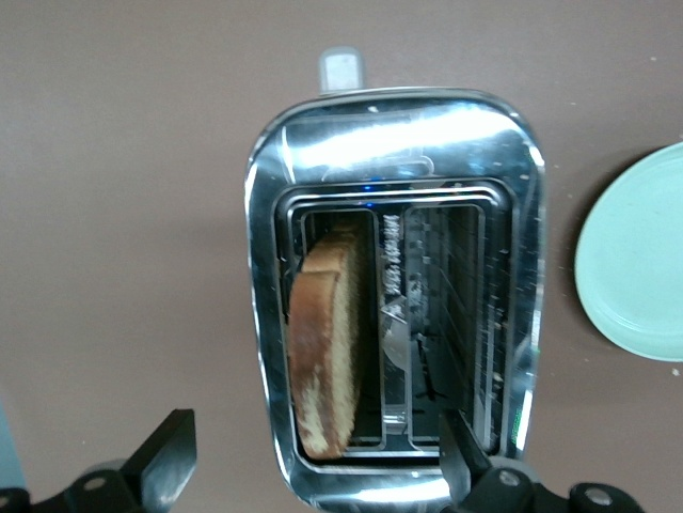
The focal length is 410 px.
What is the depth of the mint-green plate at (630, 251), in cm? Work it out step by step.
Real size ≈ 16.6 cm
Opposite edges: (629, 169), (629, 350)
Apparent size = 350 − 169 = 181 px
Depth = focal length × real size / apparent size = 410 × 16.6 / 181 = 37.6 cm
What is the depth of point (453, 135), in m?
0.191
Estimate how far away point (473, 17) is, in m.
0.338
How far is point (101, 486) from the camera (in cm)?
10.1
